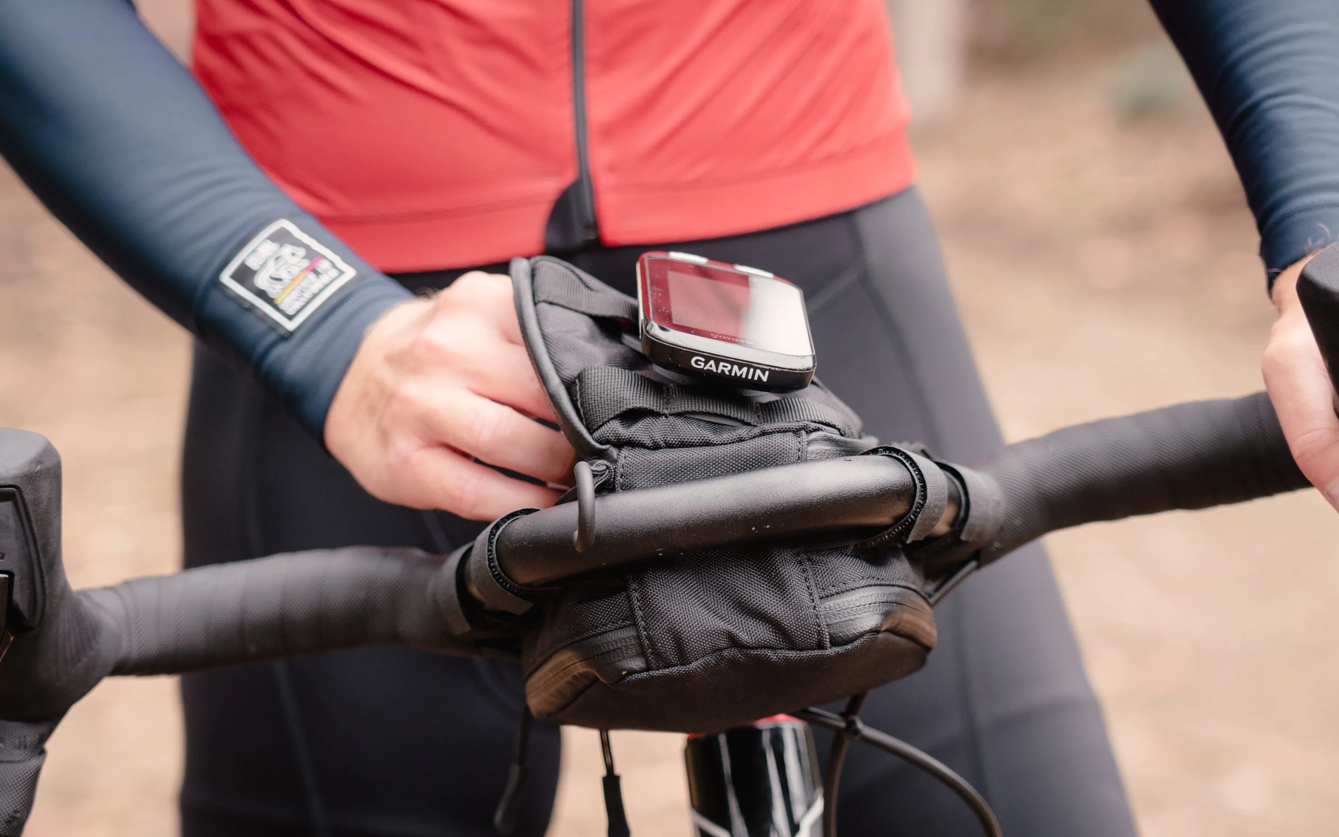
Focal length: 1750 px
Check whether the black handlebar bag lies at a greater depth than the zipper pull cord at pixel (x=514, y=778).
No
Compute the depth of the garmin bike computer in camera coordinates.
51.2cm
How far away does the surface at (x=270, y=234) sit from the point where this was shot?
58.8cm
